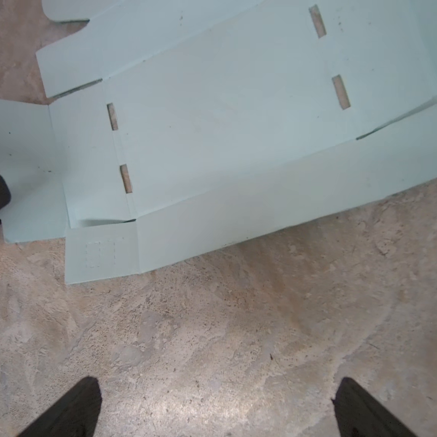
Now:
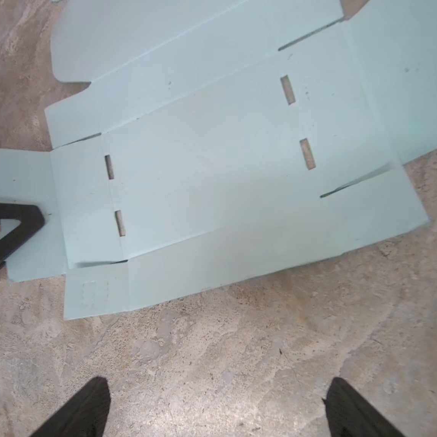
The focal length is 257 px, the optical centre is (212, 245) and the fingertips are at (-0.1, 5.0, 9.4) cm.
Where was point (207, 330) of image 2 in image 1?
[192, 335]
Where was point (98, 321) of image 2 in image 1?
[73, 325]
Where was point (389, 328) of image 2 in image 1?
[387, 332]
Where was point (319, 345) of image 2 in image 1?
[312, 350]
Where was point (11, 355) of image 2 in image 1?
out of view
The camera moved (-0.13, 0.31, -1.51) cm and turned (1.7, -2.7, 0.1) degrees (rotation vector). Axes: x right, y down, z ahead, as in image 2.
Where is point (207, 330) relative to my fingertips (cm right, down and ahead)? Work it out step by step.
In image 1: (192, 335)
Lens distortion: small
Without the rotation = (192, 335) rotated by (-1.7, 2.7, -0.1) degrees = (204, 343)
Parallax in y = 343 - 330 = 13 px
Pixels from centre = 343 - 245 = 98 px
Depth = (focal length * move down - pixels from centre * move ahead) / parallax = (257 * 0.31 - 98 * (-1.51)) / 13 = (79.67 - (-147.98)) / 13 = 227.65 / 13 = 17.5 cm
Right of the camera ≈ -0.4 cm
Down from the camera ≈ 5.4 cm
From the fingertips = (right, down, depth) - fingertips = (-0.4, 5.4, 17.5) - (-0.1, 5.0, 9.4) = (-0.3, 0.4, 8.1) cm
Would closing now pinch that exact spot? no
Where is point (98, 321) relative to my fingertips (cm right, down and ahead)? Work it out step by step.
In image 1: (73, 325)
Lens distortion: small
Without the rotation = (73, 325) rotated by (-1.7, 2.7, -0.1) degrees = (87, 332)
Parallax in x = 87 - 98 = -11 px
Pixels from centre = 87 - 212 = -125 px
Depth = (focal length * move right - pixels from centre * move ahead) / parallax = (257 * (-0.13) - (-125) * (-1.51)) / (-11) = (-33.41 - 188.75) / (-11) = -222.16 / (-11) = 20.2 cm
Right of the camera ≈ -8.9 cm
Down from the camera ≈ 5.5 cm
From the fingertips = (right, down, depth) - fingertips = (-8.9, 5.5, 20.2) - (-0.1, 5.0, 9.4) = (-8.8, 0.5, 10.8) cm
Would closing now pinch that exact spot? no
